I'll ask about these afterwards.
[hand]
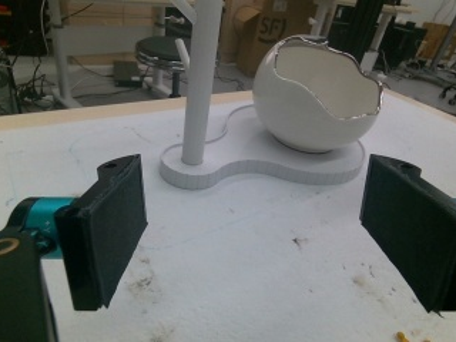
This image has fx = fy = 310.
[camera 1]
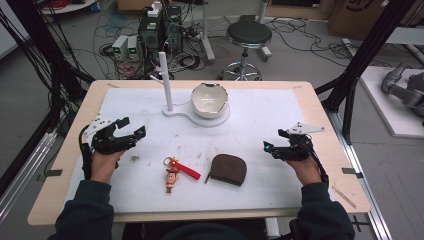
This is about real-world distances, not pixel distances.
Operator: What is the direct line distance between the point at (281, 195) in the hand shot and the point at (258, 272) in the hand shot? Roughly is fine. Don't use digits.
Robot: nine centimetres
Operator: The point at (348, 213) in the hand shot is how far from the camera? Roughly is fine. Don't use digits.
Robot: twenty-eight centimetres
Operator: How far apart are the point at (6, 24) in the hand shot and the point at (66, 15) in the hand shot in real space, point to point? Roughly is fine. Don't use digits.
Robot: fifty-nine centimetres
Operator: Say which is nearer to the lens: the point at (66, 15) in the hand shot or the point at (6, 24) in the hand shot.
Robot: the point at (66, 15) in the hand shot
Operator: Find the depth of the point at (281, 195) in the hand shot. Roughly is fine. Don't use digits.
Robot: twenty-nine centimetres
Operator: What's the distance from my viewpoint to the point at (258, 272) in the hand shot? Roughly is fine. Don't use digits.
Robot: twenty-one centimetres
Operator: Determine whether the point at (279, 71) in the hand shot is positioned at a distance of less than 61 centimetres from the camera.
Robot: yes
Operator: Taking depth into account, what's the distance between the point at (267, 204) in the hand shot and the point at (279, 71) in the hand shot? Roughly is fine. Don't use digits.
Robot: sixteen centimetres
